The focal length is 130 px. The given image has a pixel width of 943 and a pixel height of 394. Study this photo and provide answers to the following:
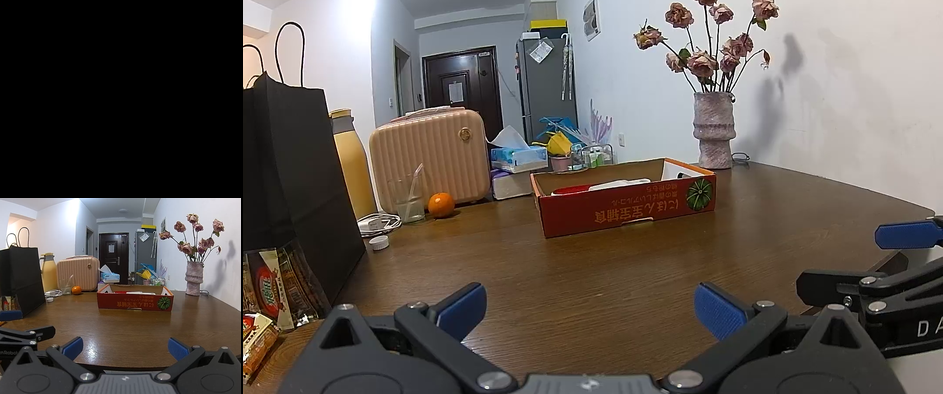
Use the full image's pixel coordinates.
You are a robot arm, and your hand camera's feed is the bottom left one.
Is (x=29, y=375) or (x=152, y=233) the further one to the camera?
(x=152, y=233)

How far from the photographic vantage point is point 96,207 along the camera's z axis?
10.868 ft

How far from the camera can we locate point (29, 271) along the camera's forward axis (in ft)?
1.76

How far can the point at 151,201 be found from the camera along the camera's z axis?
2601mm

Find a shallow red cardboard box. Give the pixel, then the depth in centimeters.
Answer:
(134, 302), 54.4 centimeters

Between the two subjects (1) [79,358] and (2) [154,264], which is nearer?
(1) [79,358]

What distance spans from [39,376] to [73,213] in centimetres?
352.1

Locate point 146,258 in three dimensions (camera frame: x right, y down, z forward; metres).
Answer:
(0.672, -0.994, 3.266)

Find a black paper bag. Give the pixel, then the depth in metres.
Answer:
[21,278], 0.472 metres

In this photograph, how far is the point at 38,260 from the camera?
0.62 m

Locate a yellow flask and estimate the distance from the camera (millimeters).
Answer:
(48,271), 872 millimeters

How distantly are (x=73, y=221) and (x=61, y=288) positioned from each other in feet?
8.84

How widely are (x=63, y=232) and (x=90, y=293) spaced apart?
2.76m

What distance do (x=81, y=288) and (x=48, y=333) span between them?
747 millimetres

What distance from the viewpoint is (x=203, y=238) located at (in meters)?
0.93

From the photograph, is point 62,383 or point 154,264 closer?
point 62,383

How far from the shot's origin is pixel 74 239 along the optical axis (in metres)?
2.80

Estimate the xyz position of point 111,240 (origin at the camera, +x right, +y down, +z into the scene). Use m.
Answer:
(-0.377, -2.172, 4.844)

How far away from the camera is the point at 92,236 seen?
13.740ft

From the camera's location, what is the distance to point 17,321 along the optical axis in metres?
0.43
